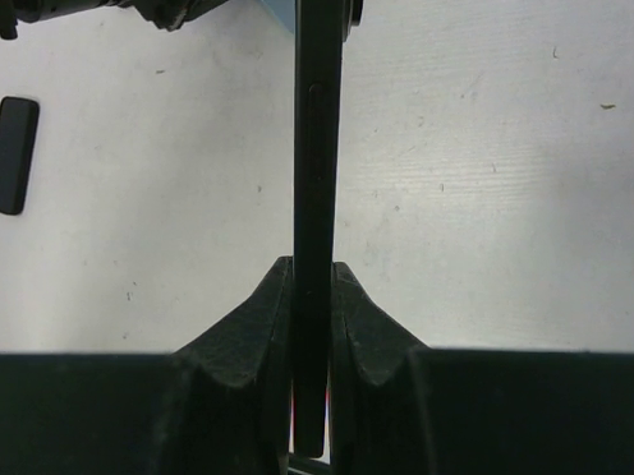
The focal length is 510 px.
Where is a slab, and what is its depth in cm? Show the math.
Pixel: (12, 153)
Edges: (2, 212), (21, 98)
Span in the image = sqrt((21 - 2)^2 + (212 - 98)^2) = 116 px
Real span ≈ 14.9 cm
Depth = focal length * real span / span in the image = 510 * 14.9 / 116 = 65.5 cm
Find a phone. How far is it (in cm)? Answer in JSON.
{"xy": [318, 96], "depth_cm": 8.6}
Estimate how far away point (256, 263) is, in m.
0.446
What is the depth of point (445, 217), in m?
0.363
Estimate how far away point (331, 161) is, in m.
0.092
